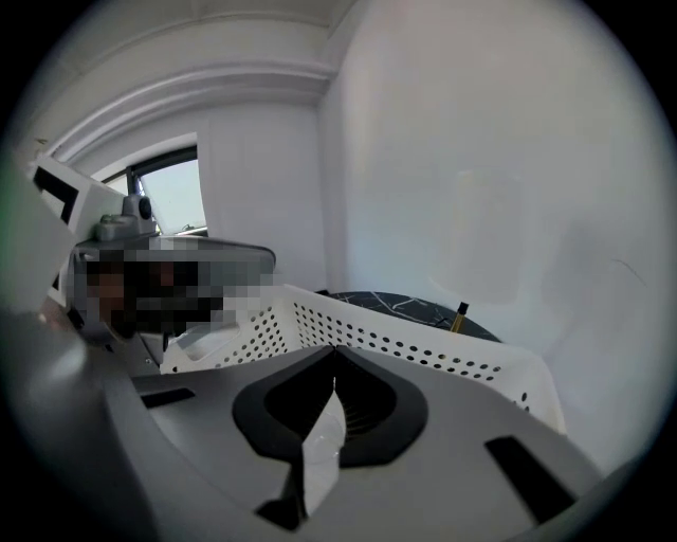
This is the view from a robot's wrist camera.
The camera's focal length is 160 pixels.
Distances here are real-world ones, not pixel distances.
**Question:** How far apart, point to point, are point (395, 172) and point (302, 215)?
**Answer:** About 1.050 meters

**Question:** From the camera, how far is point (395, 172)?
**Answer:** About 0.590 meters

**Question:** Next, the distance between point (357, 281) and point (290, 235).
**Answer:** About 0.802 meters

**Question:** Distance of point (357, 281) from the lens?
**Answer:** About 1.136 meters

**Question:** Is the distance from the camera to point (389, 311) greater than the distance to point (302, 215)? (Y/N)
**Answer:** N

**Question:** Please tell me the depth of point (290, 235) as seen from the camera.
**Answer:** About 1.482 meters

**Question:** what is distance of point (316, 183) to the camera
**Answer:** About 1.396 meters

